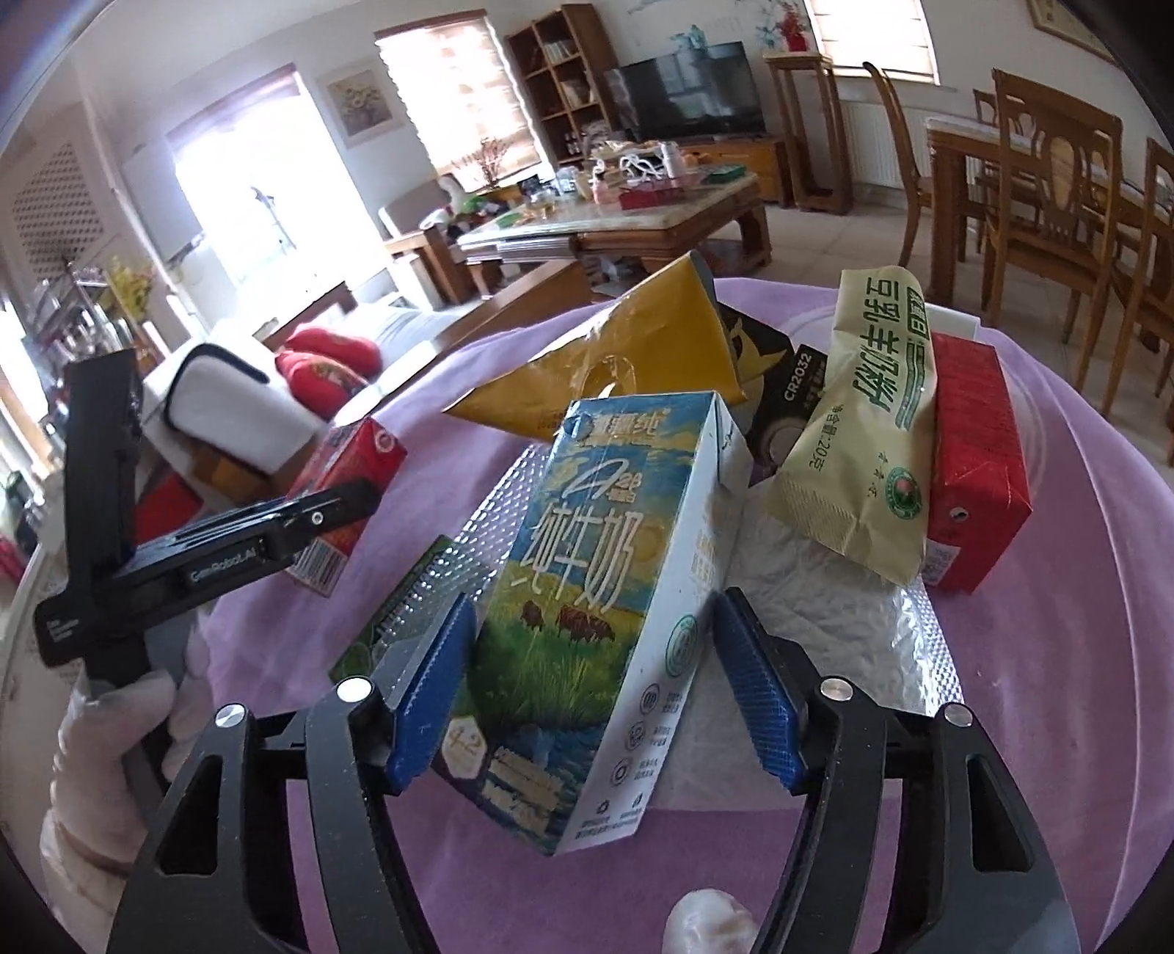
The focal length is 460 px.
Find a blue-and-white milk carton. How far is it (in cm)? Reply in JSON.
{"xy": [596, 587], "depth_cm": 10.0}
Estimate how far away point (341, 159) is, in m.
2.241
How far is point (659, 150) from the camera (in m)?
1.606
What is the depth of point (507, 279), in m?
2.314
